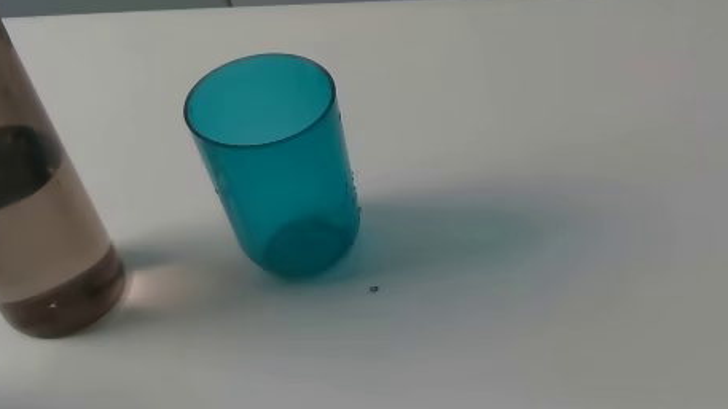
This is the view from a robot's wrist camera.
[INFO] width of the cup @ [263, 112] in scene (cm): 6.3
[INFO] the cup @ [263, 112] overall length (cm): 10.9
